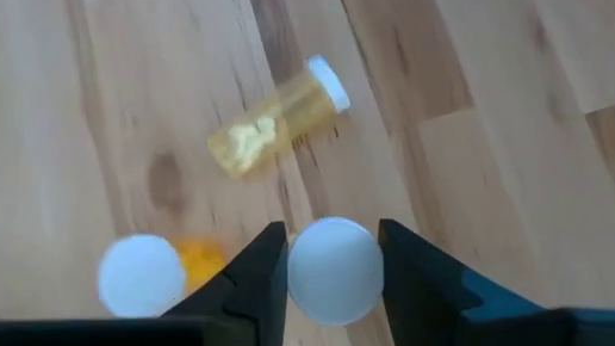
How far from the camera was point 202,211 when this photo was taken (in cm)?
18.1

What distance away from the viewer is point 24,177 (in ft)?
0.62

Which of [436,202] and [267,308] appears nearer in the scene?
[267,308]

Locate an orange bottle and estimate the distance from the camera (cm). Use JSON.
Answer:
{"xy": [153, 271], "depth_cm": 12.1}

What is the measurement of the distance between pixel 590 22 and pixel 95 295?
0.27m

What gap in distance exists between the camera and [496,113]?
0.18 m

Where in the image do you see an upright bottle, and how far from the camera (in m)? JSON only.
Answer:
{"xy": [334, 269], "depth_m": 0.094}

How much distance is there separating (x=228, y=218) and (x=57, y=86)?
0.12 meters

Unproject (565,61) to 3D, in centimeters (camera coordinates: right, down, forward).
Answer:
(11.9, -5.1, 17.9)

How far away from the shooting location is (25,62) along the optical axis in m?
0.20

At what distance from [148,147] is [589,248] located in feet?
0.68

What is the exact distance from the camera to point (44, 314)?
181 mm

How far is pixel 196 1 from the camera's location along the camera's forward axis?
19.7cm

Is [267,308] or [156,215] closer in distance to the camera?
[267,308]

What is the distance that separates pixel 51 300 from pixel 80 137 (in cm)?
8.0

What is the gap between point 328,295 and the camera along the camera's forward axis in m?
0.10

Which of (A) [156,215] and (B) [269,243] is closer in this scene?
(B) [269,243]

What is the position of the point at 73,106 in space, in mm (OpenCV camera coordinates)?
(-120, -34, 194)

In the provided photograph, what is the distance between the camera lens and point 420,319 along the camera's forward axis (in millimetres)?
73
